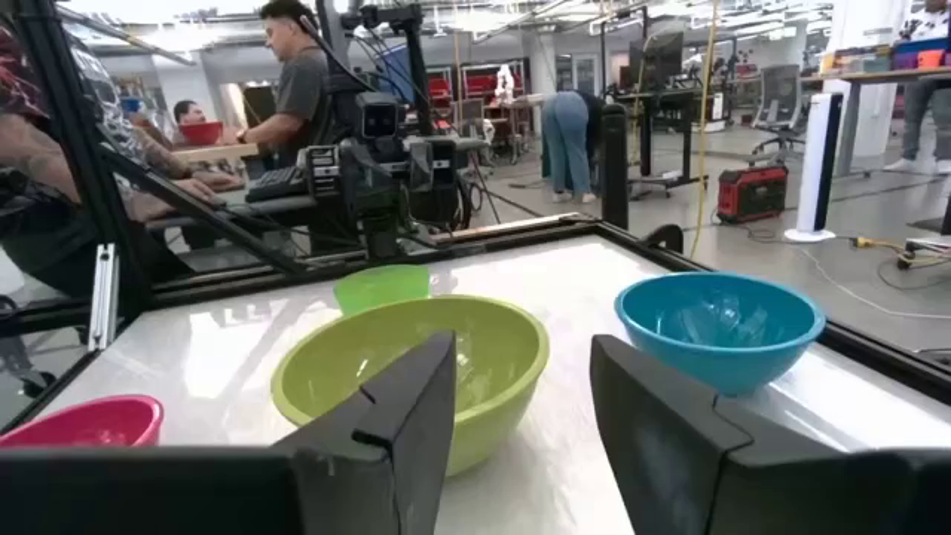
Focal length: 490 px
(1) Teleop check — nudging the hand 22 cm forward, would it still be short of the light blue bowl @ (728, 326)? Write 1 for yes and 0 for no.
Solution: 1
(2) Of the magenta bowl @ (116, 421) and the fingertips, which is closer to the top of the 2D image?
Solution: The fingertips
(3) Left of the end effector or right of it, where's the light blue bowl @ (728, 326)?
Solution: Right
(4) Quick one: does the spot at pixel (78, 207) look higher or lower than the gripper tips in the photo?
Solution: Higher
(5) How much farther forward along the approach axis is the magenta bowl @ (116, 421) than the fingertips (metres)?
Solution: About 0.202 m
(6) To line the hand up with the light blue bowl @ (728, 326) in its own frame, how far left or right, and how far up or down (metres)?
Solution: 0.224 m to the right and 0.150 m down
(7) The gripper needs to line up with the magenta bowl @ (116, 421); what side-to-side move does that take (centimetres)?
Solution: 28.2 cm to the left
